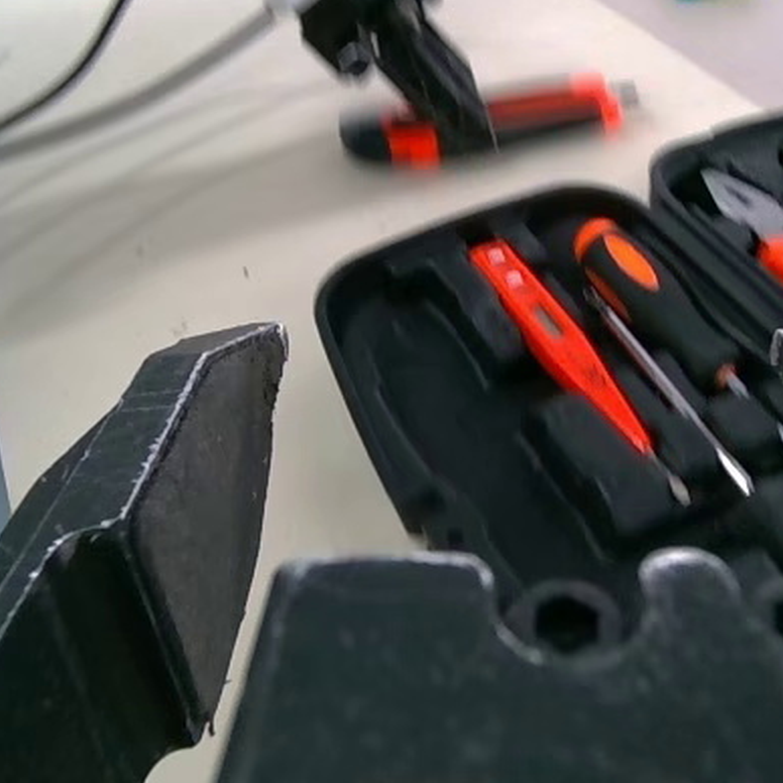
Estimate the distance from the camera to the screwdriver at (620, 269). [centimeters]

29.8 centimetres

Can I get the width of the screwdriver at (620, 269)? [centimeters]

2.3 centimetres

